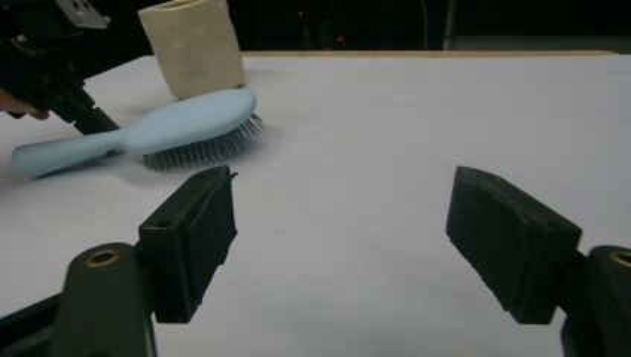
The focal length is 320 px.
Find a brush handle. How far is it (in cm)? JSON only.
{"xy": [42, 158], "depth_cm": 28.8}
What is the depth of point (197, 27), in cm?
34.4
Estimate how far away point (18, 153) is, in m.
0.291
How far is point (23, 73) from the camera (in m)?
0.250
